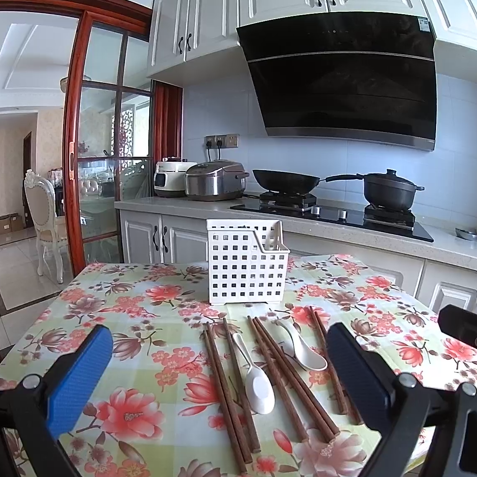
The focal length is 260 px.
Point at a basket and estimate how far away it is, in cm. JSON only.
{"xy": [247, 251], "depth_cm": 44.9}
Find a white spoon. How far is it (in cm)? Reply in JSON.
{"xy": [256, 383], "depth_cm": 26.8}
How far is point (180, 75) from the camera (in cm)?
137.0
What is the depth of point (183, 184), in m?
1.497
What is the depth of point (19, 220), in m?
4.308
